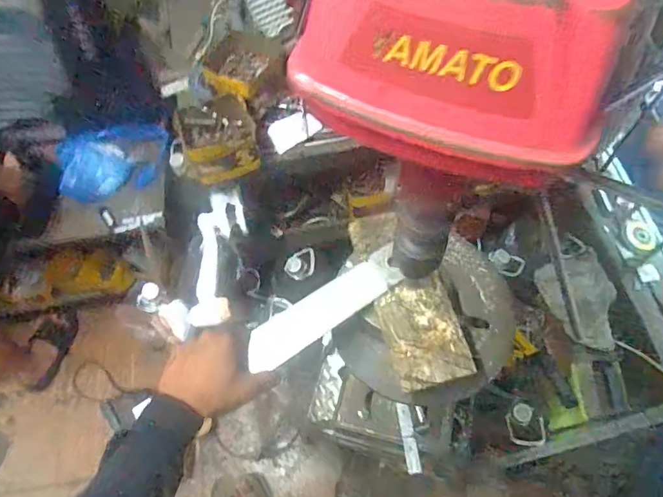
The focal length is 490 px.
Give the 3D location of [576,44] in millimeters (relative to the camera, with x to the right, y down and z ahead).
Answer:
(103, -85, 203)

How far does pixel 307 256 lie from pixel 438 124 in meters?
1.02

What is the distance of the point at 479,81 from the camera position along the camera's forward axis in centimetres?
21.9

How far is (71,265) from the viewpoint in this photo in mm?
1407

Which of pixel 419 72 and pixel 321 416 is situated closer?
pixel 419 72

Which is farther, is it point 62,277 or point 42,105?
point 62,277

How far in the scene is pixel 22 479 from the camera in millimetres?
1575

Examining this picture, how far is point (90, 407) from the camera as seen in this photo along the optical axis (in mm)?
1604

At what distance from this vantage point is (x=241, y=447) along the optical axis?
1.45 metres

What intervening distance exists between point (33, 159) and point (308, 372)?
0.92 m

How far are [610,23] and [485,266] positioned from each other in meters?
0.51

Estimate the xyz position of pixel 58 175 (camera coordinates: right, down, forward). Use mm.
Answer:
(-681, -182, 1237)

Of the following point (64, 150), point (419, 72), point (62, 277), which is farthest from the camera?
point (62, 277)

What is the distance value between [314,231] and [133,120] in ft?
1.91

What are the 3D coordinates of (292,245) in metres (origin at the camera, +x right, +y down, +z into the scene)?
(-0.096, -0.007, 1.224)

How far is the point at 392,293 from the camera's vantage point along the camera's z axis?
23.93 inches

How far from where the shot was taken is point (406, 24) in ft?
0.71

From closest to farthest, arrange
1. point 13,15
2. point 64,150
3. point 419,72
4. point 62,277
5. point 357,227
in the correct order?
point 419,72 < point 357,227 < point 13,15 < point 64,150 < point 62,277

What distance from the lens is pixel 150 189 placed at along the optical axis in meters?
1.26

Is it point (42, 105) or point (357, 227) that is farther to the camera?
point (42, 105)

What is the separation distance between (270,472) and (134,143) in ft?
3.24

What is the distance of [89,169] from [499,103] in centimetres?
126.4

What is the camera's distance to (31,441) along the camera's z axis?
156.1 centimetres
